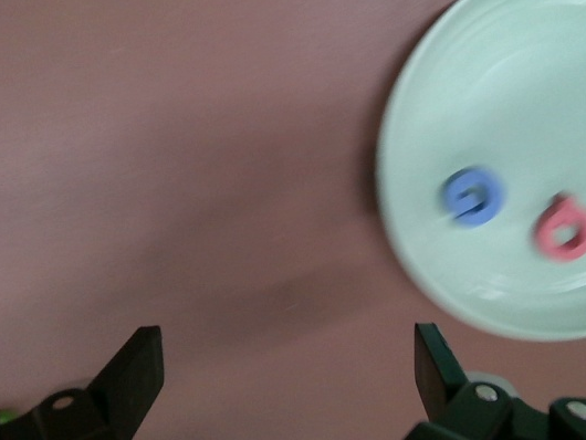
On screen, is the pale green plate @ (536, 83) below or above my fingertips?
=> The pale green plate @ (536, 83) appears above the fingertips in the picture.
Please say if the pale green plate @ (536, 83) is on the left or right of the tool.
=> Confirmed: right.
